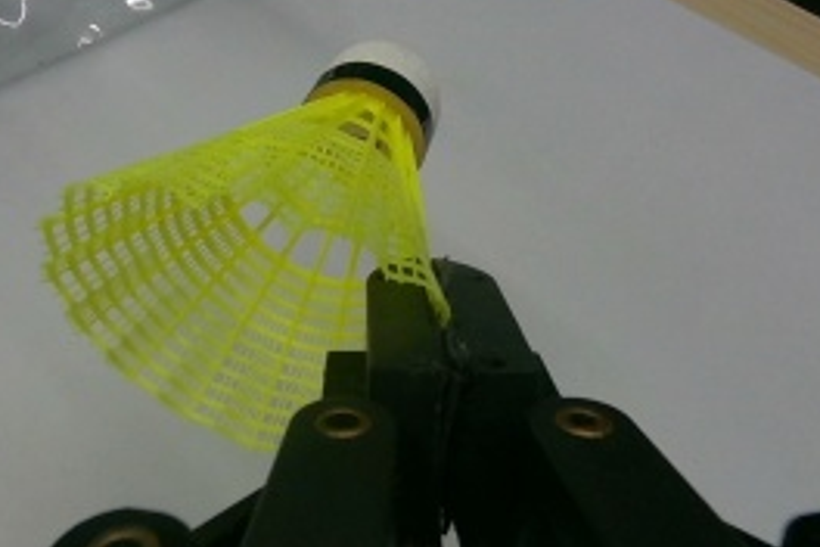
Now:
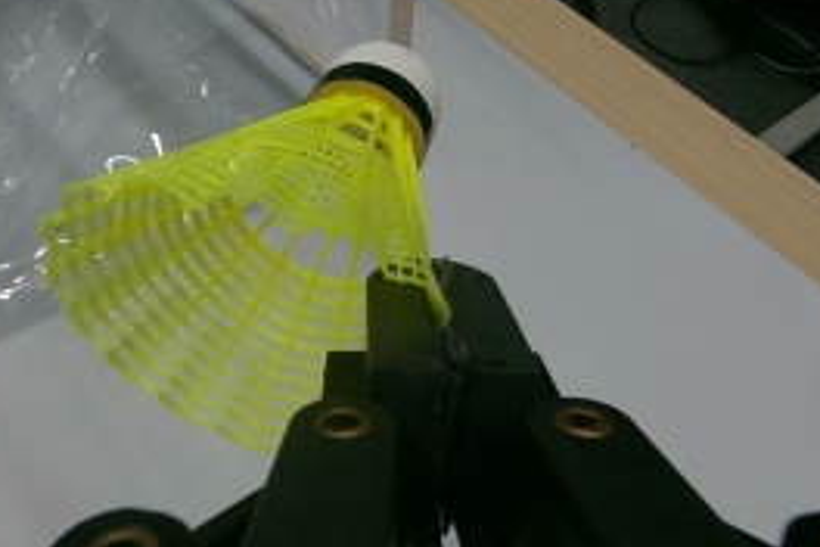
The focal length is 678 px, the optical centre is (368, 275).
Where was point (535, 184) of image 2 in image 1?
out of view
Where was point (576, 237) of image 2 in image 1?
[516, 18]
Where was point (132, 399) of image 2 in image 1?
[63, 173]
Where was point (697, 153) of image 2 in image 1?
out of view
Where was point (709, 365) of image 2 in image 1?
[660, 115]
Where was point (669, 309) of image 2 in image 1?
[615, 72]
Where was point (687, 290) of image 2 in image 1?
[632, 56]
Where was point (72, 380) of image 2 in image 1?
out of view
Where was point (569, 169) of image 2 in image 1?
out of view
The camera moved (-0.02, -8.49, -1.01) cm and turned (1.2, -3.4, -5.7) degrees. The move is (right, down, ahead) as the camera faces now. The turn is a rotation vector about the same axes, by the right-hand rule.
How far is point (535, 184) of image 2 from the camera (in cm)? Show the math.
Match in image 1: out of view, so can't triangulate
Depth ≈ 33.1 cm
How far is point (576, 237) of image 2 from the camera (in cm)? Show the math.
Match in image 1: (516, 18)
Lens distortion: small
Without the rotation = (516, 18) rotated by (-1.2, 3.4, 5.7) degrees = (582, 48)
Disparity in y = 48 − 237 = -189 px
Pixels from centre = 48 − 275 = -227 px
Depth = (focal length × move down − pixels from centre × move ahead) ÷ disparity = (678 × (-8.49) − (-227) × (-1.01)) ÷ (-189) = (-5756.22 − 229.27) ÷ (-189) = -5985.49 ÷ (-189) = 31.7 cm
